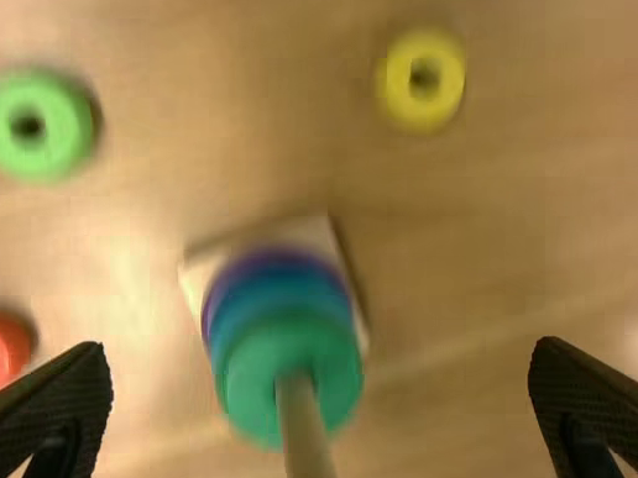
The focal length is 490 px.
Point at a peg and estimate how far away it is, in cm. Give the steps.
Pixel: (306, 437)
Opposite edges: (283, 441), (324, 431)
Size in pixels = √((324 - 283)² + (441 - 431)²) = 42 px
Real size ≈ 1.3 cm
Distance from the camera = focal length × real size / size in pixels = 490 × 1.3 / 42 = 15.2 cm
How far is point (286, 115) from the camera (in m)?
0.266
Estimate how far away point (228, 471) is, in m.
0.293
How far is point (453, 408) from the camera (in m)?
0.308
